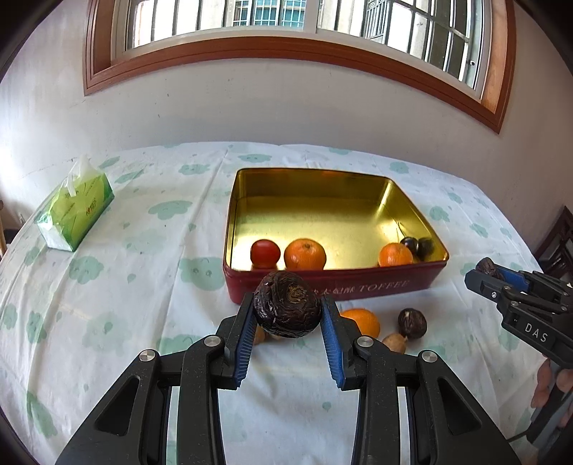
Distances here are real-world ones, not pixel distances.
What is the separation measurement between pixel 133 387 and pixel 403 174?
22.26 inches

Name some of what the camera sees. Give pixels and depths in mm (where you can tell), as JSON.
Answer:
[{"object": "red toffee tin", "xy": [337, 286], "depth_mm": 188}, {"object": "dark wrinkled fruit", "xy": [287, 309], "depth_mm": 100}, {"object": "table", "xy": [143, 286], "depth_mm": 193}, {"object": "tomato", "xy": [265, 253], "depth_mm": 215}, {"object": "green tissue pack", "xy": [75, 211]}]

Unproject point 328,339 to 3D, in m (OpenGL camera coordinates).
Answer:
(0.018, -0.045, -0.092)

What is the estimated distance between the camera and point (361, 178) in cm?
31.2

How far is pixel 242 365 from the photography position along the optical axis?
0.244ft

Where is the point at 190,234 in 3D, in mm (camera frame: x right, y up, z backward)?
(-122, 10, -255)

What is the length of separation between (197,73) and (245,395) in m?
0.696

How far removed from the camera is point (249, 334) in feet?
0.309

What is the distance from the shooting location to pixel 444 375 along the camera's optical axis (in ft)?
0.167

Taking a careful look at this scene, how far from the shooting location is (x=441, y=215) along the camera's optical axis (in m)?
0.351

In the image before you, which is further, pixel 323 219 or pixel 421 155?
pixel 421 155

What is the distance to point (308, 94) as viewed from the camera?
0.504m

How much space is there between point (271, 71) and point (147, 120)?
41.2cm

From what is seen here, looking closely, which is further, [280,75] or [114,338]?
[280,75]

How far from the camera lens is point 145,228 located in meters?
0.254

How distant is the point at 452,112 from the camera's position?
0.485 m

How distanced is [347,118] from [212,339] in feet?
2.121
